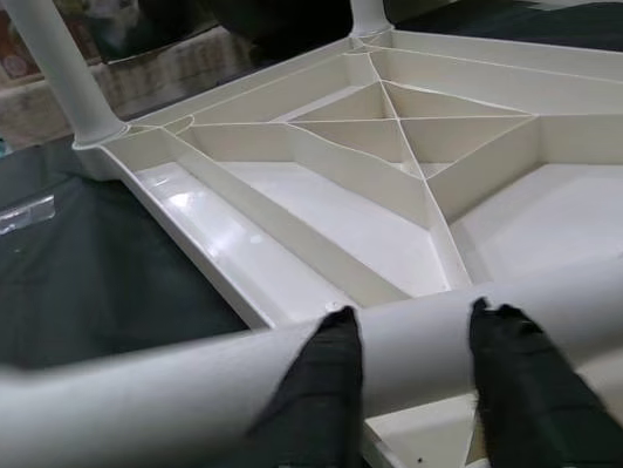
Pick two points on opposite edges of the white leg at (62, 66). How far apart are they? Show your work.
Actual size ≈ 3.3 cm
Edge pixels: (45, 76), (81, 57)
Apparent size = √((81 − 45)² + (76 − 57)²) = 41 px
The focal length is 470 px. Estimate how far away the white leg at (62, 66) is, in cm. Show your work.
Depth = focal length × actual size ÷ apparent size = 470 × 3.3 ÷ 41 = 37.8 cm
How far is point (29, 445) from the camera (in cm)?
11.3
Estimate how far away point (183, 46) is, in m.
0.950
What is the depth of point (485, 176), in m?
0.258
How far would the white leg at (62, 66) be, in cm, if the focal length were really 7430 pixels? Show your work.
Depth = focal length × actual size ÷ apparent size = 7430 × 3.3 ÷ 41 = 598.0 cm
